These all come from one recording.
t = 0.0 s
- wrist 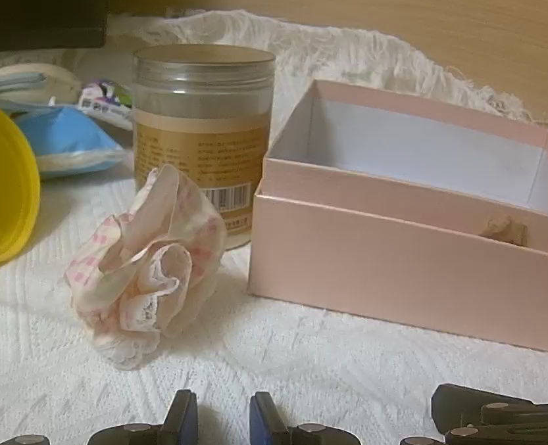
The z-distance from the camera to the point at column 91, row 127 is 14.3 in.
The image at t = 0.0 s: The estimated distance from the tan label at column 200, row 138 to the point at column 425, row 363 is 6.1 in.
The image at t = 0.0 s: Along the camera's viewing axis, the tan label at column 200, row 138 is 9.7 in out.
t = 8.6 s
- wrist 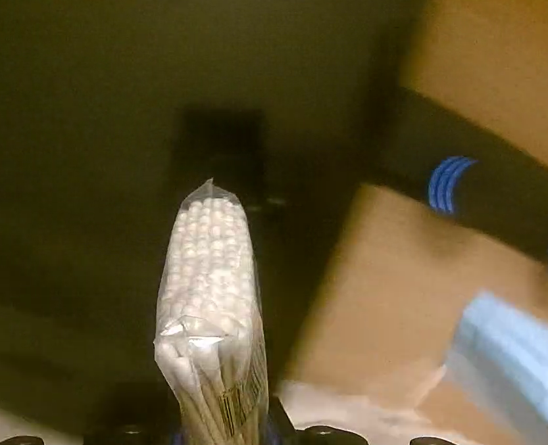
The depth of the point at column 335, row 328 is 17.9 in.
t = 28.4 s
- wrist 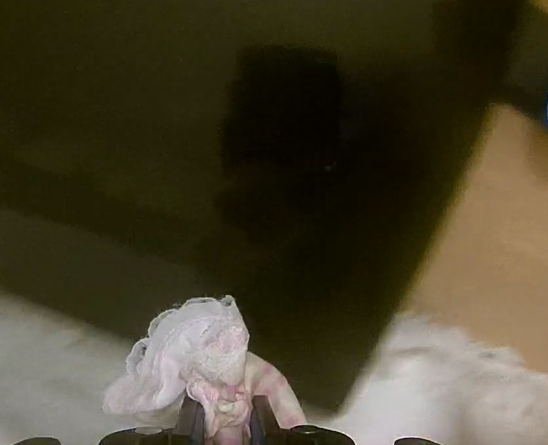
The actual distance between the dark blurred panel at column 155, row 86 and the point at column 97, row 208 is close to 2.9 in.
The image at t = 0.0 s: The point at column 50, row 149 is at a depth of 13.4 in.
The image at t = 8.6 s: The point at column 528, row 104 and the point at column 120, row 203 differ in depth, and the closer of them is the point at column 120, row 203.
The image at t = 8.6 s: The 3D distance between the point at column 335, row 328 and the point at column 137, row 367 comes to 8.4 in.
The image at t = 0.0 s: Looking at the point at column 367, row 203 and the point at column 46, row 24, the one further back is the point at column 46, row 24.
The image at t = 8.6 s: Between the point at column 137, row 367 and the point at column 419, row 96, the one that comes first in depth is the point at column 137, row 367.
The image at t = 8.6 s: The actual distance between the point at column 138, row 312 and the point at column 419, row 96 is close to 10.6 in.
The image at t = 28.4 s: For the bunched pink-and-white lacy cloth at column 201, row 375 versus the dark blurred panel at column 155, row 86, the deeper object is the dark blurred panel.
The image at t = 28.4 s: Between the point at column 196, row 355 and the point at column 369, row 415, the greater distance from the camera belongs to the point at column 369, row 415.
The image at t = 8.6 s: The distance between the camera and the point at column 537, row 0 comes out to 14.1 in.
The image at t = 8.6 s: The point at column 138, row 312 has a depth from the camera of 11.6 in.
